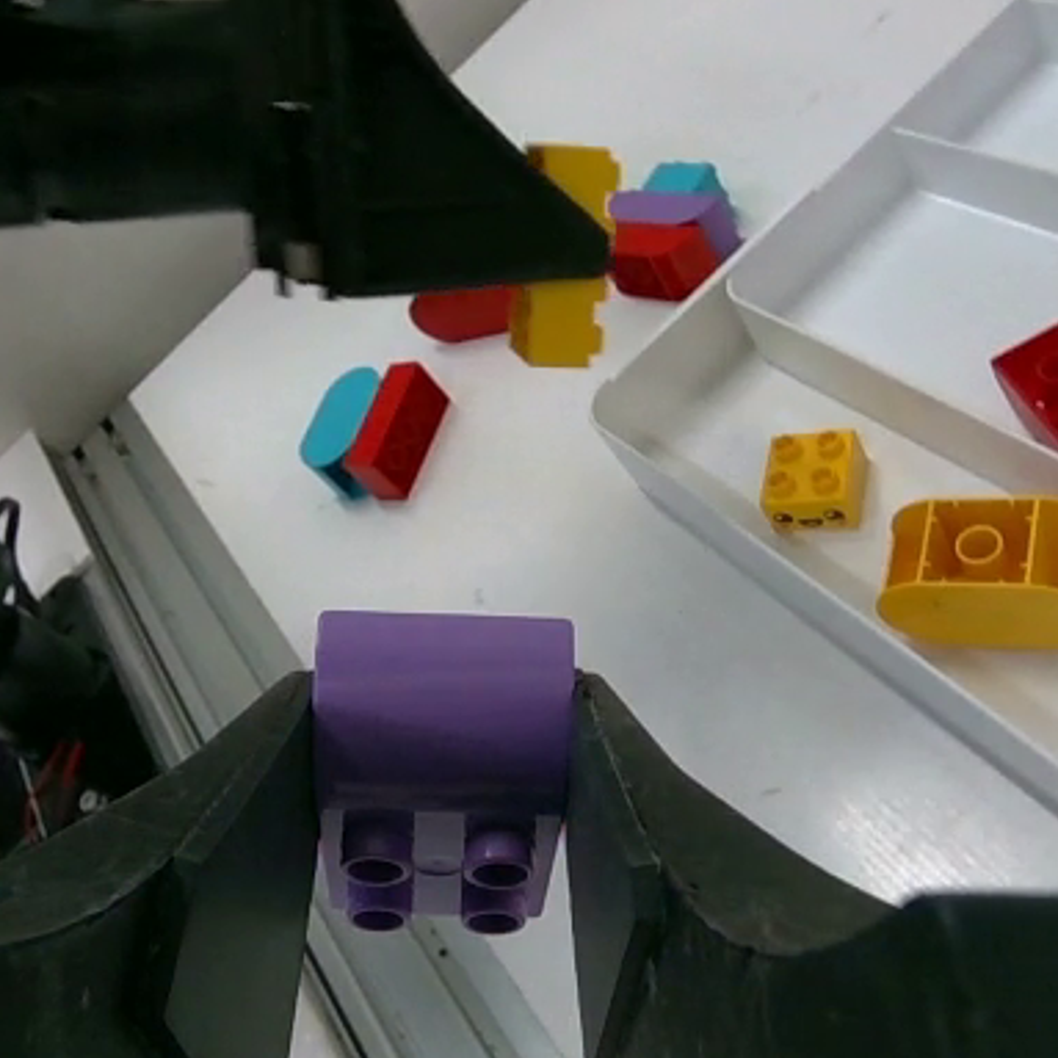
Q: A helper must lay a rope straight from the camera to one object. Which requires the shortest rope, the rounded yellow-orange brick seen at (995,567) or the purple brick seen at (440,691)?
A: the purple brick
Q: If the camera were focused on the purple brick seen at (440,691), would switching to the small yellow-orange brick seen at (813,476) mean focusing farther away?
A: yes
Q: Shifting my gaze from the rounded yellow-orange brick seen at (995,567) to the purple brick seen at (440,691) in this shot, do my eyes move right or left?
A: left
Q: Would a right-to-left scan of this photo reach the rounded yellow-orange brick seen at (995,567) before the small yellow-orange brick seen at (813,476)?
A: yes
Q: To shift a zoomed-in viewing window from the purple brick seen at (440,691) over to the small yellow-orange brick seen at (813,476), would the window move left or right?
A: right
